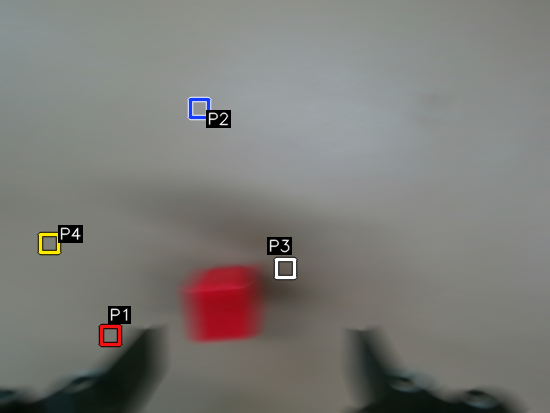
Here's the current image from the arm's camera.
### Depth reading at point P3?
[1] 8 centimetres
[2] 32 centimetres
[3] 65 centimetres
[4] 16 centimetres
2

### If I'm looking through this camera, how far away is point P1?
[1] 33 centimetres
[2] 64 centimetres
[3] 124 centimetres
1

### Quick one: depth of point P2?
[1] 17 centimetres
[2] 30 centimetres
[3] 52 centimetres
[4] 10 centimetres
2

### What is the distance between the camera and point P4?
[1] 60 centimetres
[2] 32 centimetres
2

